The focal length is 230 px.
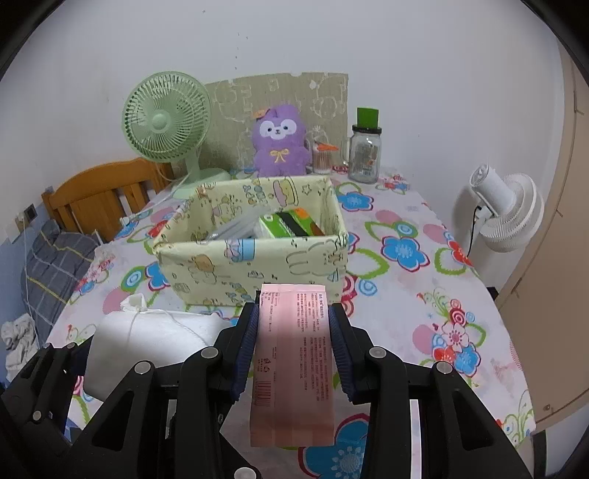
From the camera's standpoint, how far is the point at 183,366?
0.216 ft

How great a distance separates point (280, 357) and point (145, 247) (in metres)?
0.385

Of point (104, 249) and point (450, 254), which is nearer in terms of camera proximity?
point (450, 254)

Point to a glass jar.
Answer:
[364, 157]

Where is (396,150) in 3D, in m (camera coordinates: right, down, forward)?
(0.313, -0.310, 0.585)

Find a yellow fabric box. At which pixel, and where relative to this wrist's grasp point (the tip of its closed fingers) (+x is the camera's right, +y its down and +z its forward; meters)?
[254,254], offset (-0.035, -0.034, 0.067)

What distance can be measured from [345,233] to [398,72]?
59.5cm

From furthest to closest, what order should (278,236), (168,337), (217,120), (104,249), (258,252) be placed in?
(217,120) > (104,249) > (278,236) > (258,252) > (168,337)

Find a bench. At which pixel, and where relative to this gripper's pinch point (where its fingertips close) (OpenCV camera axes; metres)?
(423, 221), offset (0.252, -0.096, 0.257)

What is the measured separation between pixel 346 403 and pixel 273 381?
12.0cm

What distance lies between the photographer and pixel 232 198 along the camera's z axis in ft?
1.054

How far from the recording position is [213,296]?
0.242 metres

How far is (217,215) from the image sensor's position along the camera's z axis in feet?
1.116

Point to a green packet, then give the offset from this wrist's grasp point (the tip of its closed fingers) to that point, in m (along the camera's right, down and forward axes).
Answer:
(291, 223), offset (-0.003, -0.069, 0.121)

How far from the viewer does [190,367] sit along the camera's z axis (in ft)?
0.215

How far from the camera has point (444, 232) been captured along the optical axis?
1.172ft

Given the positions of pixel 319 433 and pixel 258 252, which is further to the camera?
pixel 258 252

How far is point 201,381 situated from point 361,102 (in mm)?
676

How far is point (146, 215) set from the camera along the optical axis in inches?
18.44

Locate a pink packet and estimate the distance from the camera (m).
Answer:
(294,354), 0.103 m

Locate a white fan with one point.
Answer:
[505, 217]

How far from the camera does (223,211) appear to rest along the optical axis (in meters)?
0.335

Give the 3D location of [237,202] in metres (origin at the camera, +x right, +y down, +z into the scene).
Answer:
(-0.082, -0.074, 0.325)
